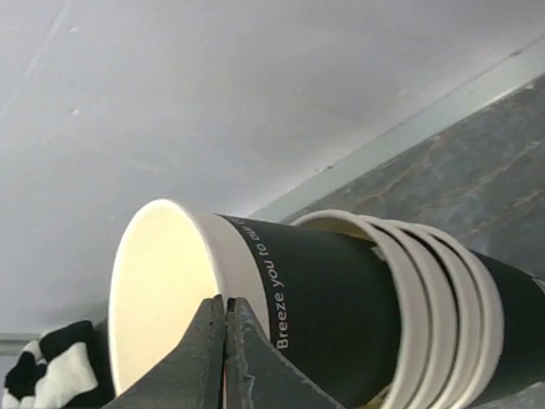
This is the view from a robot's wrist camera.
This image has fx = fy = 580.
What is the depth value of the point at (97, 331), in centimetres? 71.6 centimeters.
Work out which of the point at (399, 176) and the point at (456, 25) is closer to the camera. The point at (456, 25).
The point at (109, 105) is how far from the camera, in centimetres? 36.3 centimeters.
